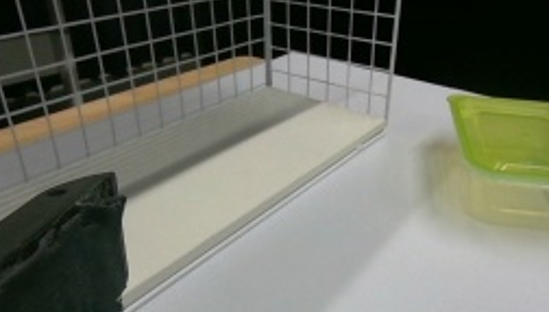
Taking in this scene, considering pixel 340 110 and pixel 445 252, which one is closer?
pixel 445 252

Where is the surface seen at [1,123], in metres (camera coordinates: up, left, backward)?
(0.030, 0.255, -0.462)

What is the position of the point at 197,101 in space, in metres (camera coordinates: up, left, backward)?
(0.058, 0.081, -0.513)

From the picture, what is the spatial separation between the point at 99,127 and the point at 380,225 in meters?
0.274

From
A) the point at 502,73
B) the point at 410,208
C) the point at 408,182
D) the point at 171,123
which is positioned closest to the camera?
the point at 410,208

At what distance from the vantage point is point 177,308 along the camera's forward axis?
0.882ft

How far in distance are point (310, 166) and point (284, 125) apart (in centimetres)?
8.4

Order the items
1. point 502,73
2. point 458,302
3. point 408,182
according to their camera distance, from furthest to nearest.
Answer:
point 502,73, point 408,182, point 458,302

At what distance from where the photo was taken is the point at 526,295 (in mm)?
271

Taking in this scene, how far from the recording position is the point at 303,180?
0.379 meters

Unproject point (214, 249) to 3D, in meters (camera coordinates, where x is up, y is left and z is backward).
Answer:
(-0.061, 0.038, -0.310)

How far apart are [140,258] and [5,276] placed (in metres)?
0.233

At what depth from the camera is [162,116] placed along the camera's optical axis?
1.532 ft

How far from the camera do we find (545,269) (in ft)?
0.956

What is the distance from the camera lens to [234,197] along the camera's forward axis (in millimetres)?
349

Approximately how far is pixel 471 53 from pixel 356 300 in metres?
0.546

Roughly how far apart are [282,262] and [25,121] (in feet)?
1.049

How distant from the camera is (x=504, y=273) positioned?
0.949ft

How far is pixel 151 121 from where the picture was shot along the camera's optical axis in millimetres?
462

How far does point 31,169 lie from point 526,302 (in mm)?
368

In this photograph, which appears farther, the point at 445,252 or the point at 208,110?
the point at 208,110

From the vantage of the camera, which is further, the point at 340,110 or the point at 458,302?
the point at 340,110

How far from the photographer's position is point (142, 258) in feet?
0.941
